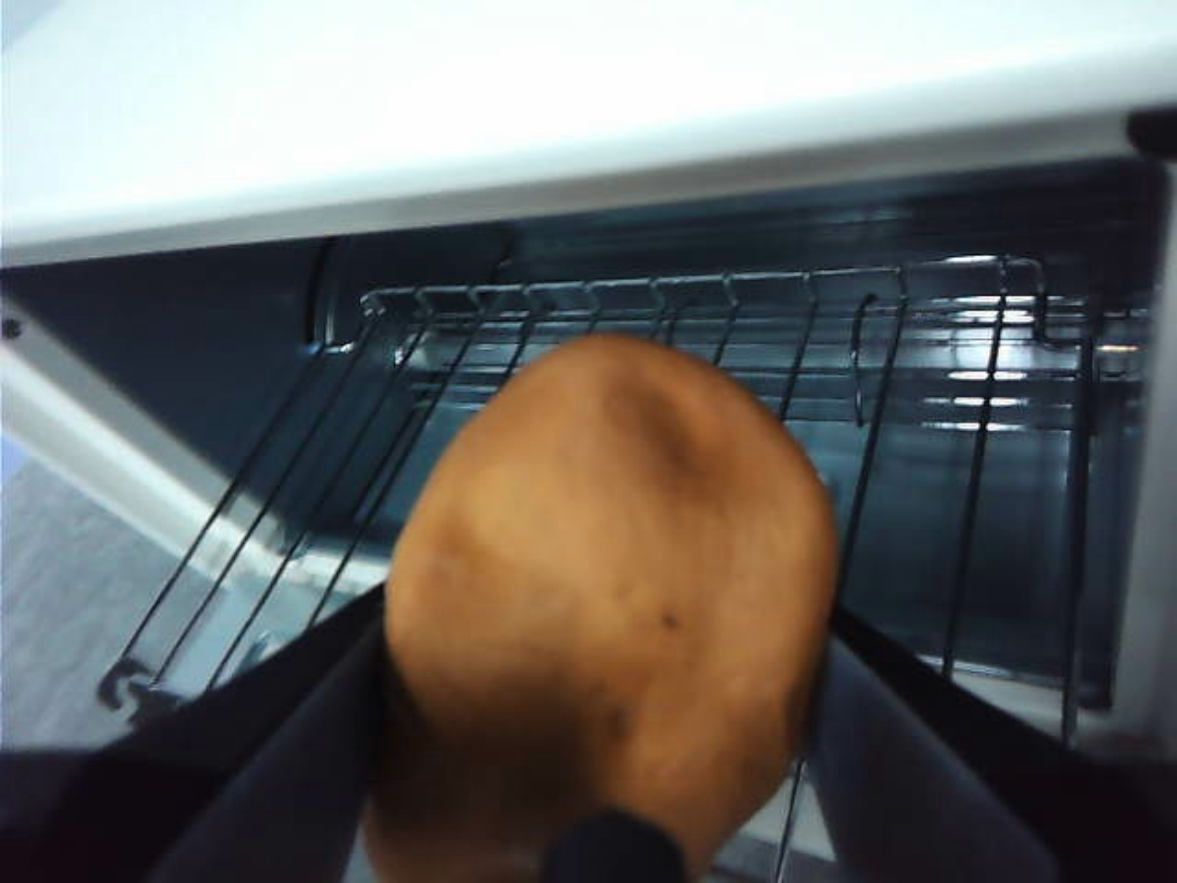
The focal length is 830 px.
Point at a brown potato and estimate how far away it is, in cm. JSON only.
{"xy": [613, 595], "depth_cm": 8.9}
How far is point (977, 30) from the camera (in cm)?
7.2
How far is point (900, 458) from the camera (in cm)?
25.5
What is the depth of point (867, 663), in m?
0.102
